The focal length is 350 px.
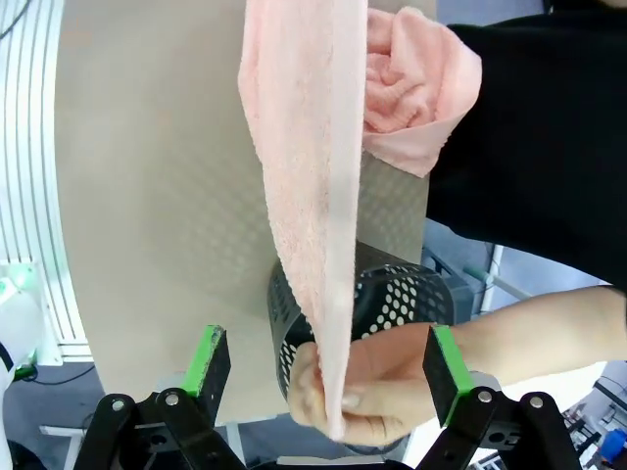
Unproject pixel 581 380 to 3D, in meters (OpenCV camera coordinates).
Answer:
(1.149, 0.602, 1.130)

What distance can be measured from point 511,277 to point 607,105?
1.941m

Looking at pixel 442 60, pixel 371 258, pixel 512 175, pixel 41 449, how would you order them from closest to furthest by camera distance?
pixel 371 258 < pixel 512 175 < pixel 442 60 < pixel 41 449

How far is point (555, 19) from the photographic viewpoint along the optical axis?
34.5 cm

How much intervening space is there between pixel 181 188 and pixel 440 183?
1.393ft

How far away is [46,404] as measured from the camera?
1.373 meters

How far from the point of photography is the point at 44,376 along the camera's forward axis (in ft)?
4.358

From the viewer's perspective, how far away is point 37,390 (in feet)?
4.389

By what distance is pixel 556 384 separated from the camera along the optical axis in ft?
3.397

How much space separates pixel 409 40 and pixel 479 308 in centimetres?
189.4

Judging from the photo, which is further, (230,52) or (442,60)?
(442,60)

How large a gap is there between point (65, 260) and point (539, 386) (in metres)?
1.405

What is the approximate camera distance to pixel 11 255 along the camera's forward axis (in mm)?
520

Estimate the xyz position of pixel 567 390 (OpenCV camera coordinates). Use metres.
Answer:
(1.044, 0.616, 1.102)

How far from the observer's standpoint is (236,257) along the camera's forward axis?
525 mm

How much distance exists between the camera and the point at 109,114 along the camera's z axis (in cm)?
40.9

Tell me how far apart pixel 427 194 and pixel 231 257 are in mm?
344

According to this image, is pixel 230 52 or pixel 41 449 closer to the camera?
pixel 230 52

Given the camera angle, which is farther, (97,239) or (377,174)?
(377,174)

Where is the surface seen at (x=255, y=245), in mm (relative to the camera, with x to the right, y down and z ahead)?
(-89, 7, 528)

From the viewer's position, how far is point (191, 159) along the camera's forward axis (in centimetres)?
46.4

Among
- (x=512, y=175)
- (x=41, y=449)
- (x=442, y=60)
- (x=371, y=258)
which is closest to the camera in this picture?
(x=371, y=258)

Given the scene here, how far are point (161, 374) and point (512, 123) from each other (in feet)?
2.216
